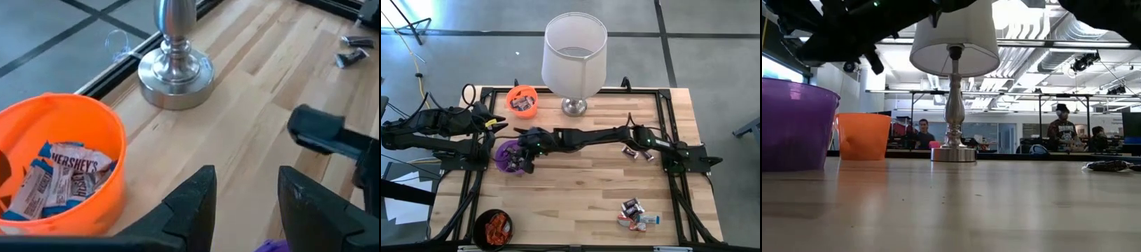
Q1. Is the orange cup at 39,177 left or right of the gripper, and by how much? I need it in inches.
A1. left by 8.7 in

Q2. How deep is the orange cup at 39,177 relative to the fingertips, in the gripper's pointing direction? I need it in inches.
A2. 7.5 in

